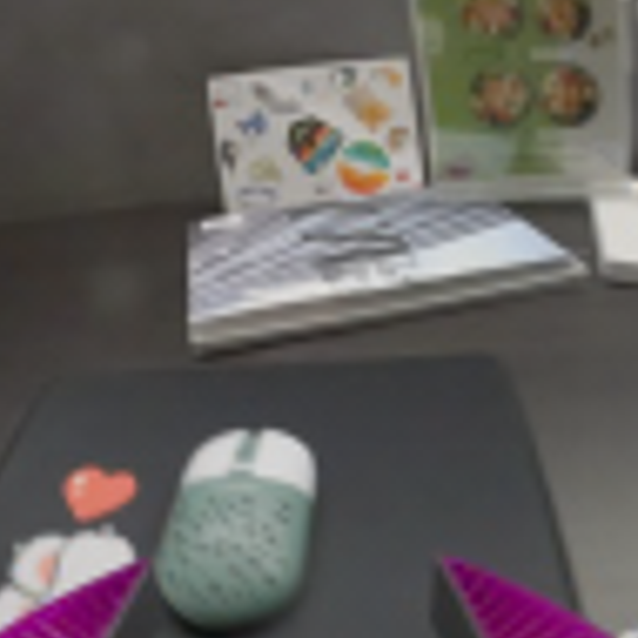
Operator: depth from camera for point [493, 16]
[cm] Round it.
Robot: 48 centimetres
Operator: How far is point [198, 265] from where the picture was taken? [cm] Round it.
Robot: 49 centimetres
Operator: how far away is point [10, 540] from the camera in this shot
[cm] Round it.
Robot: 25 centimetres
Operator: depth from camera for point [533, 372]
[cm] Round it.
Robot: 34 centimetres
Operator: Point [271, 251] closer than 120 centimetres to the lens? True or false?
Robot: True
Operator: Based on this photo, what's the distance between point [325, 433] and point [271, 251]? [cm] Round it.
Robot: 23 centimetres
